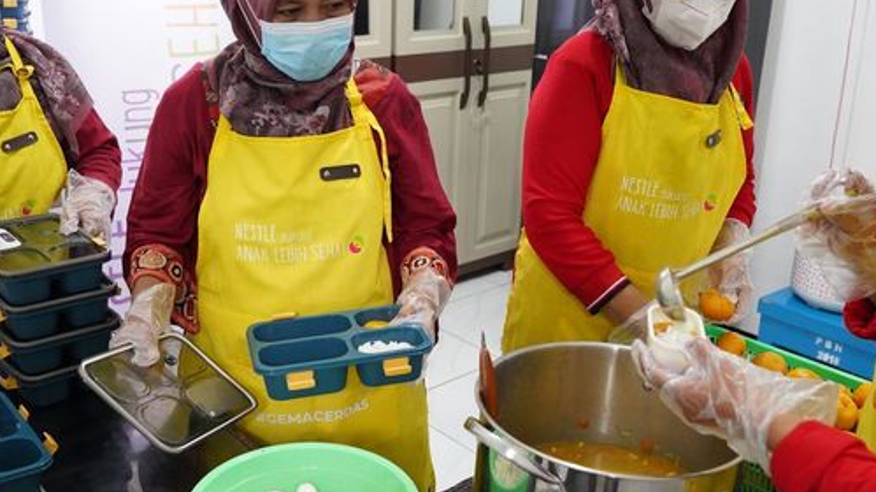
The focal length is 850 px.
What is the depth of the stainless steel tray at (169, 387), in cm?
128.8
